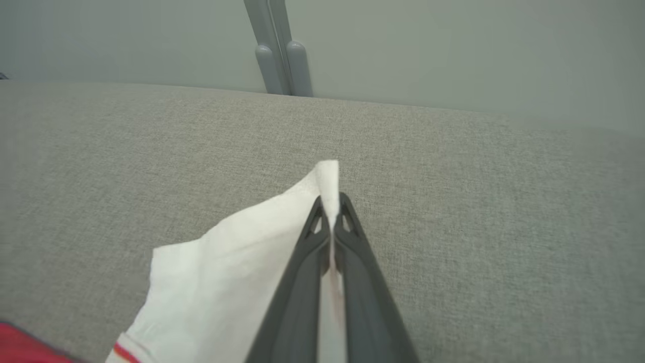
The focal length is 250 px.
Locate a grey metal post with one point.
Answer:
(280, 50)

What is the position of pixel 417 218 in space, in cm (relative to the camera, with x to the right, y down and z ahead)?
(6.9, 2.6, 17.6)

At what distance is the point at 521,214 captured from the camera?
17.7cm

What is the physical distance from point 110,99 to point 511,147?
411 millimetres

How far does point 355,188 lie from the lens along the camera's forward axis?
0.623 ft

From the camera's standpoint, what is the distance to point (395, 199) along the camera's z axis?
184mm

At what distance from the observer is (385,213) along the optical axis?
17.8cm

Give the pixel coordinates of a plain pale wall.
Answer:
(478, 50)

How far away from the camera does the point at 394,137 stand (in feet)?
0.734

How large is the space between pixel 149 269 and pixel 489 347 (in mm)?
211

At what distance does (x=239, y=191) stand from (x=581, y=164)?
0.290 meters

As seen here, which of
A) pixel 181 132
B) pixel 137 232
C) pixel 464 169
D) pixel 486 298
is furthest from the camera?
pixel 181 132

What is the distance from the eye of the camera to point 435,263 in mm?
159

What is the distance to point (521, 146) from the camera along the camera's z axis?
216 millimetres

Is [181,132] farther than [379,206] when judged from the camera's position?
Yes

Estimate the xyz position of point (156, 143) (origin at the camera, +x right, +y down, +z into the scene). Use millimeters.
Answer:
(-149, -34, 222)

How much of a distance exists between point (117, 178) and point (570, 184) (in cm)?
37.1

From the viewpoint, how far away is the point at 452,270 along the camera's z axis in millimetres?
156
